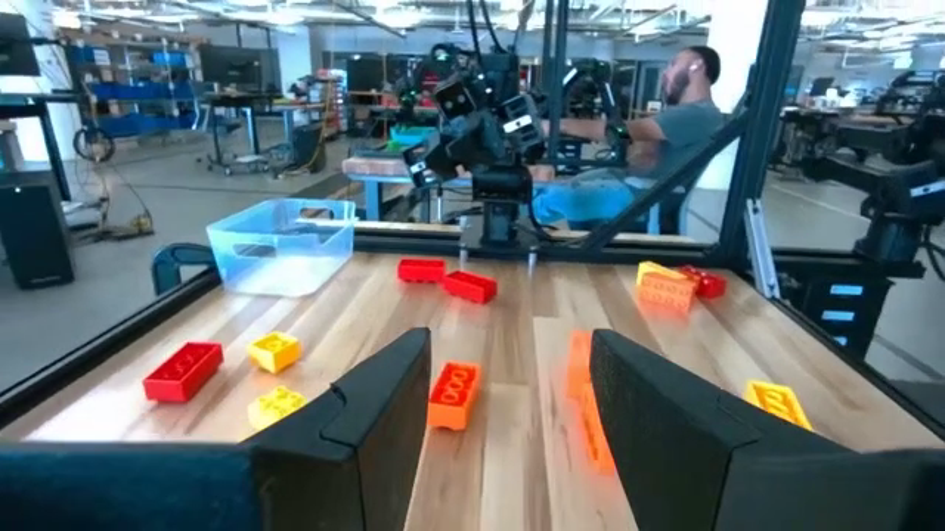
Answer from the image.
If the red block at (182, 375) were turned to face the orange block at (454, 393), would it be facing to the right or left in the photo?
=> Right
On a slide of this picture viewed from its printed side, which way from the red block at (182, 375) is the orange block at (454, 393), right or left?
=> Right
